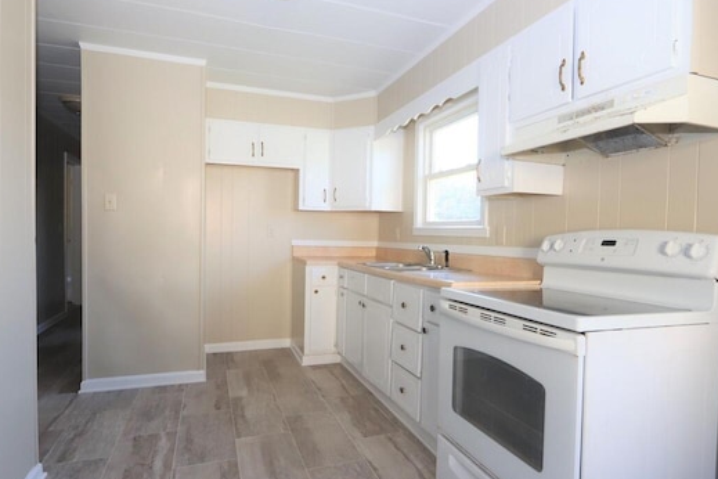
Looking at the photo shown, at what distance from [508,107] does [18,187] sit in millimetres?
2088

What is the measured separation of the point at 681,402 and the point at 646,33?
115cm

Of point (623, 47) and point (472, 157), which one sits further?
point (472, 157)

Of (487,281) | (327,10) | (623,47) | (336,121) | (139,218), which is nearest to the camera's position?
(623,47)

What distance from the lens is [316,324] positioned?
11.2ft

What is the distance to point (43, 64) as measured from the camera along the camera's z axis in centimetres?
313

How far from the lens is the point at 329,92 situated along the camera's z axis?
3719mm

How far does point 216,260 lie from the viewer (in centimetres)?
372

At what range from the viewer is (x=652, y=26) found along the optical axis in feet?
4.35

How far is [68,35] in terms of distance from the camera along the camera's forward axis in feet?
8.83

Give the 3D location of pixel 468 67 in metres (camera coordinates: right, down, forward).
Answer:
(0.63, -0.99, 2.41)

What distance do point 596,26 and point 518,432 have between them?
146 cm

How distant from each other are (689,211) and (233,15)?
2.46 m

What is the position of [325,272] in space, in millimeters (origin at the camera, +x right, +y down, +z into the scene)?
(-279, 277, 3425)

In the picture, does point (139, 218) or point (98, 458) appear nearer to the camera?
point (98, 458)

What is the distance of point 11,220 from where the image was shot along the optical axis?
5.01 ft

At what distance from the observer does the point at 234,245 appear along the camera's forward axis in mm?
3777

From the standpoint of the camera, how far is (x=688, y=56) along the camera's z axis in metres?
1.24

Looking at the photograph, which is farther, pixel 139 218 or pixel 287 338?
pixel 287 338

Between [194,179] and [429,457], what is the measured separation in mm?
2407

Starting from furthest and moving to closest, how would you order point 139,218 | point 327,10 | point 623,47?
point 139,218, point 327,10, point 623,47

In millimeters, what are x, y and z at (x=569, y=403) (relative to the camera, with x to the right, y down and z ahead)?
(568, 445, 1097)

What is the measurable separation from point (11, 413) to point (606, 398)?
2.05 metres
